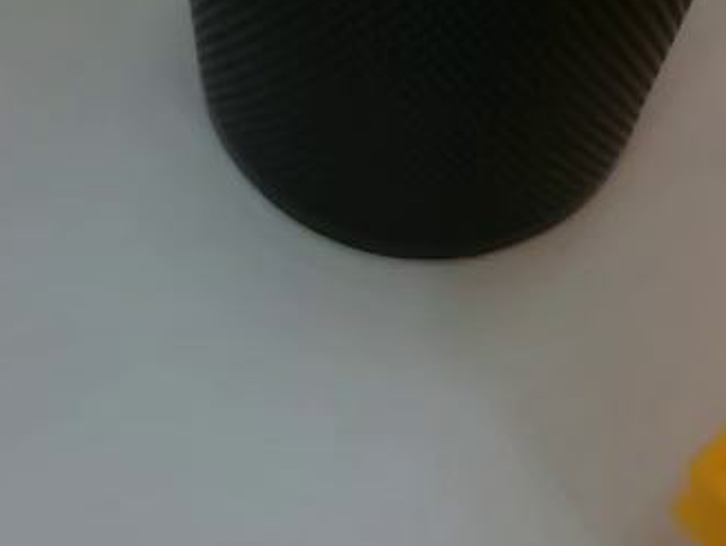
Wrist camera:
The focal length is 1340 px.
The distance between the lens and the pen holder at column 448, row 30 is 17.2 cm.
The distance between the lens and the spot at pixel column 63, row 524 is 21.3 cm.
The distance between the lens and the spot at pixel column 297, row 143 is 21.1 cm.
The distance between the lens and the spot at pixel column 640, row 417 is 22.4 cm.
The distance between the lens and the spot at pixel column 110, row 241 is 23.3 cm.
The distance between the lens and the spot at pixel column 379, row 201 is 21.6 cm.
